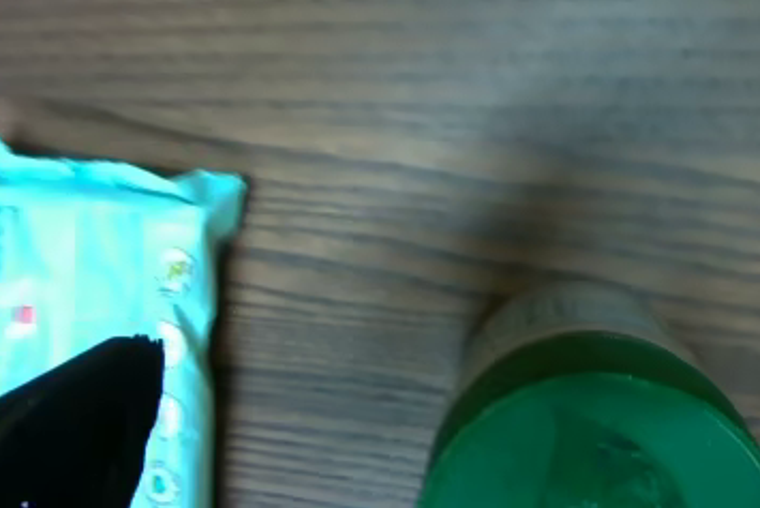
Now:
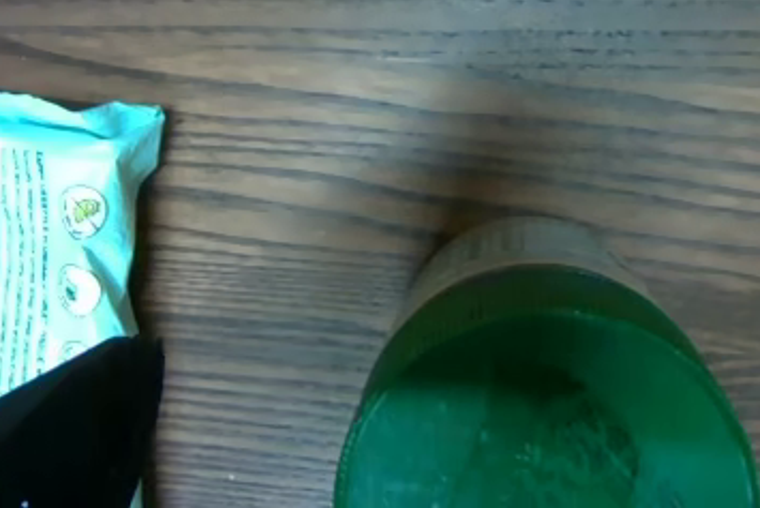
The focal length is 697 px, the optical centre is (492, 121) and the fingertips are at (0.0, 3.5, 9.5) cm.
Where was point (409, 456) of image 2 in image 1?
out of view
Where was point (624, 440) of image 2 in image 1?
[675, 499]
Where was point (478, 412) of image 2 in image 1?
[542, 469]
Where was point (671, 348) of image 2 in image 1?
[716, 412]
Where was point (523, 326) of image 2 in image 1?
[584, 391]
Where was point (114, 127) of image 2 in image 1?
[201, 193]
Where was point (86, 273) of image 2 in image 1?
[174, 328]
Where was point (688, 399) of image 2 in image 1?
[733, 462]
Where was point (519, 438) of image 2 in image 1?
[578, 494]
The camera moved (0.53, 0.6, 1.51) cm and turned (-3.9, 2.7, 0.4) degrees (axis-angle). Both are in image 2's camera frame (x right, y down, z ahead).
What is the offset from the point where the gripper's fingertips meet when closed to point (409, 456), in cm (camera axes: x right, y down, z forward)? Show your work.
Same point in image 1: out of view, so can't triangulate
Depth ≈ 9.5 cm
Right of the camera = (x - centre x) * depth / focal length = (409 - 492) * 9.5 / 697 = -1.1 cm
Down from the camera = (y - centre y) * depth / focal length = (456 - 121) * 9.5 / 697 = 4.6 cm
Offset = (right, down, depth) - fingertips = (-1.1, 4.6, 9.5) - (0.0, 3.5, 9.5) = (-1.1, 1.1, 0.0) cm
Between the fingers? maybe
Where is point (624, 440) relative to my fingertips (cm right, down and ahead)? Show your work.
Same point in image 1: (675, 499)
Lens distortion: small, but there's too little parallax to triangulate reliably
Depth ≈ 9.3 cm
Right of the camera = (x - centre x) * depth / focal length = (624 - 492) * 9.3 / 697 = 1.8 cm
Down from the camera = (y - centre y) * depth / focal length = (440 - 121) * 9.3 / 697 = 4.3 cm
Offset = (right, down, depth) - fingertips = (1.8, 4.3, 9.3) - (0.0, 3.5, 9.5) = (1.8, 0.8, -0.2) cm
Between the fingers? yes
